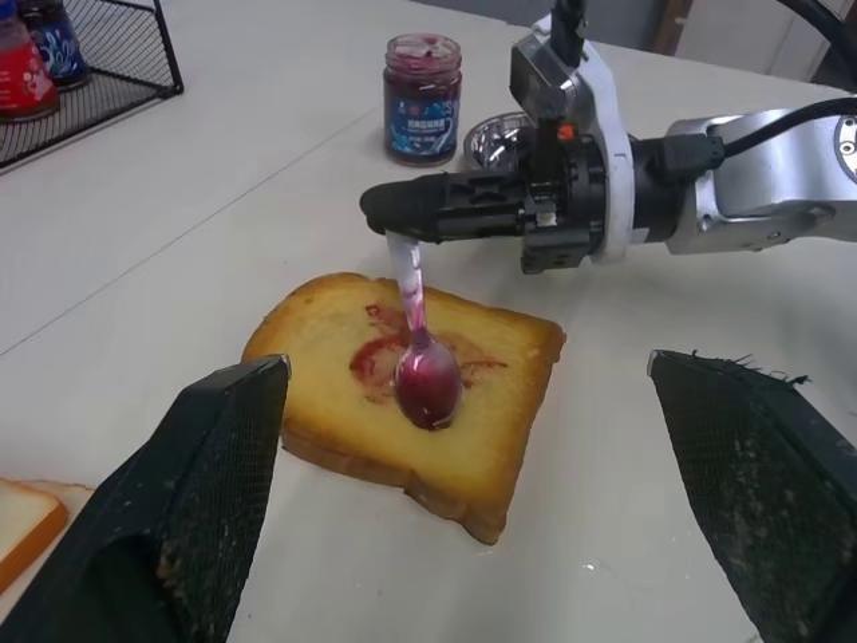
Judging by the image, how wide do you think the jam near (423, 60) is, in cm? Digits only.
5.2
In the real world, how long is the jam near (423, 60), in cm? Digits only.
8.9
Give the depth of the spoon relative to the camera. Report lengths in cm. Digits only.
20.9
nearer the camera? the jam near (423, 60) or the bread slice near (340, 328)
bread slice
